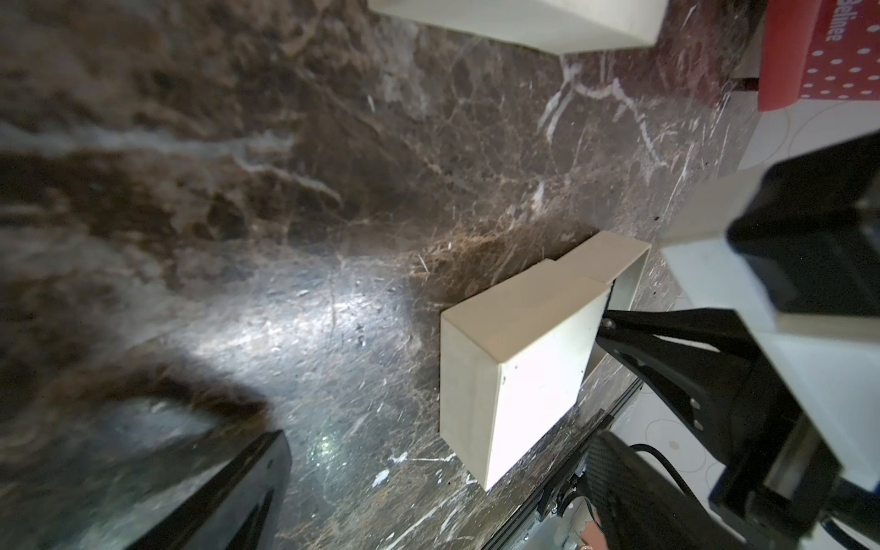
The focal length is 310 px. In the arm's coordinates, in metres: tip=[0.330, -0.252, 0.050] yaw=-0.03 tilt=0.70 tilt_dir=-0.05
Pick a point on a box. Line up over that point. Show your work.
Box: at (514, 371)
Going straight down, the gripper lands at: (373, 375)
Gap right in the image ~ 0.040 m
Gap up in the image ~ 0.004 m
Image right, in the arm's axes = (cos(yaw), sin(yaw)) = (cos(-0.03), sin(-0.03)) = (1.000, -0.030)
Image up, in the arm's axes = (-sin(yaw), cos(yaw)) = (0.030, 1.000)
Move = gap right * image right + gap up * image up = 0.040 * (1.000, -0.030) + 0.004 * (0.030, 1.000) = (0.040, 0.003) m
Target = tip + move = (0.330, -0.252) + (0.040, 0.003) = (0.370, -0.249) m
Length of the move = sqrt(0.040**2 + 0.003**2) = 0.040 m
Already lined up (within 0.02 m)? 0.040 >= 0.02, so no
